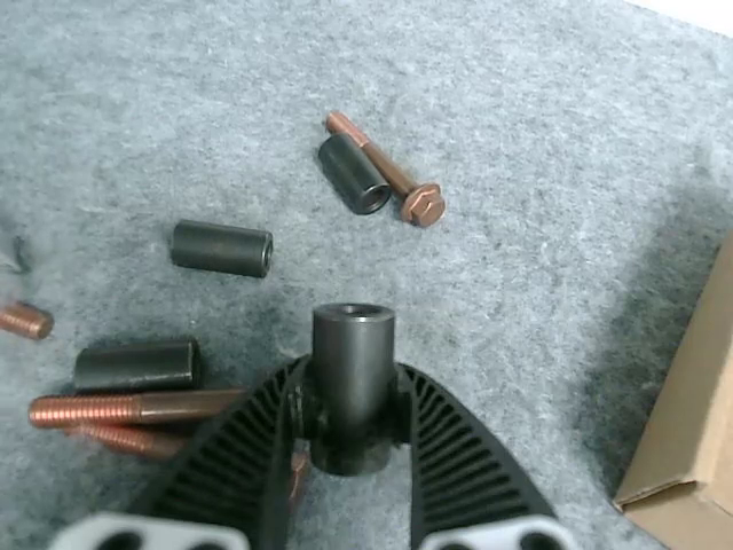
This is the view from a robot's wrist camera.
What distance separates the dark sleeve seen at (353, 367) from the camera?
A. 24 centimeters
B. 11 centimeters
B. 11 centimeters
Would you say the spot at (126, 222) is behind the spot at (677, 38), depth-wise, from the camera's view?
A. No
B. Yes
A. No
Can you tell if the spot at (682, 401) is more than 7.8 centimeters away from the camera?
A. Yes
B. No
A. Yes
